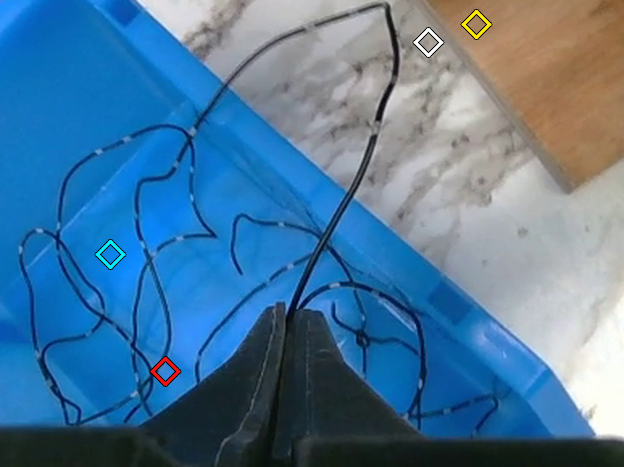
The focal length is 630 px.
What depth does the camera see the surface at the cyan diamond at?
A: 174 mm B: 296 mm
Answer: B
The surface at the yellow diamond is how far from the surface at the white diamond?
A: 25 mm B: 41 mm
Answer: A
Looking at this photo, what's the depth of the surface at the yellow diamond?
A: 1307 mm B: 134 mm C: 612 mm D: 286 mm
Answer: D
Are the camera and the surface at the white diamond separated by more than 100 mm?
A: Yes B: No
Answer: A
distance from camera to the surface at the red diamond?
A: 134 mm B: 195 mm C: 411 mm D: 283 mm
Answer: D
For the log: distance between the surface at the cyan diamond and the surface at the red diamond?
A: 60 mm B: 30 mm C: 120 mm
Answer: A
